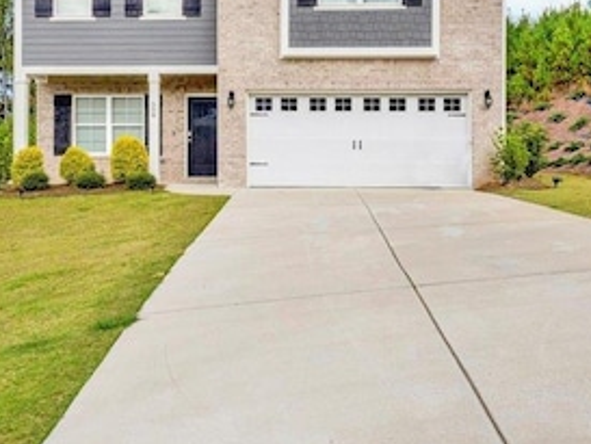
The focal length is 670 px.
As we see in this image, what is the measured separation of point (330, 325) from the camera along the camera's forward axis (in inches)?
226

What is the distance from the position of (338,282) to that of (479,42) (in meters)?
10.5

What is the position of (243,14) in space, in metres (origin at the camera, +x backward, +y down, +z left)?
(-15.49, -4.96, 1.25)

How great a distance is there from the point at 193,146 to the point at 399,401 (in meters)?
13.8

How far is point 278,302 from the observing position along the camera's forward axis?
651 cm

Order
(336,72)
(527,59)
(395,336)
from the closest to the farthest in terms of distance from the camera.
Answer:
1. (395,336)
2. (336,72)
3. (527,59)

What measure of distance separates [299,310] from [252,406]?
1.93 m

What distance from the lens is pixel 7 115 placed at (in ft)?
128

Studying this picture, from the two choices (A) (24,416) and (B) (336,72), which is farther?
(B) (336,72)

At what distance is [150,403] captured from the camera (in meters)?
4.44

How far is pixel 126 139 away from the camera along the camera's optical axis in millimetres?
15426

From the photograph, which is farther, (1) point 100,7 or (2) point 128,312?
(1) point 100,7

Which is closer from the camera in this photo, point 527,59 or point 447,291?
point 447,291

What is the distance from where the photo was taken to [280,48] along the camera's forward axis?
50.7 ft

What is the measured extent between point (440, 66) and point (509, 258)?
883cm

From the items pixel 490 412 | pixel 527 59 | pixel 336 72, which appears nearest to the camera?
pixel 490 412

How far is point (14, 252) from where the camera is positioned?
10.5 m

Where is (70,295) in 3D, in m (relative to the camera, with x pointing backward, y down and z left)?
(-7.55, 0.81, 2.56)

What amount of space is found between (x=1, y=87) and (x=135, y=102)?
97.0ft

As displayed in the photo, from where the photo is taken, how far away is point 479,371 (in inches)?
183

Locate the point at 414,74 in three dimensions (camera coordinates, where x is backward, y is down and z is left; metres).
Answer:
(-15.63, -3.47, -2.73)

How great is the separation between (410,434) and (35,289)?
5.70m

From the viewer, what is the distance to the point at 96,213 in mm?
12856
